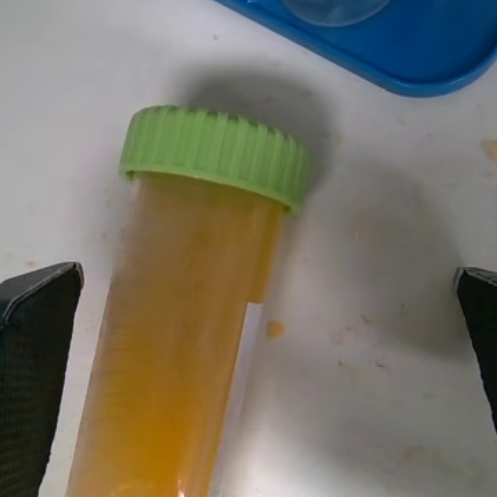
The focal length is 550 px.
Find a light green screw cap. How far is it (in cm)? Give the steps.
Location: (224, 148)
Edge pixels: (128, 135), (307, 173)
Size in the image = √((307 − 128)² + (173 − 135)²) = 183 px
Real size ≈ 3.4 cm
Distance from the camera = focal length × real size ÷ size in the image = 550 × 3.4 ÷ 183 = 10.2 cm
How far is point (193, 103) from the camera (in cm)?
12.5
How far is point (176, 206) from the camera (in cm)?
9.7
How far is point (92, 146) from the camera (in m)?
0.130
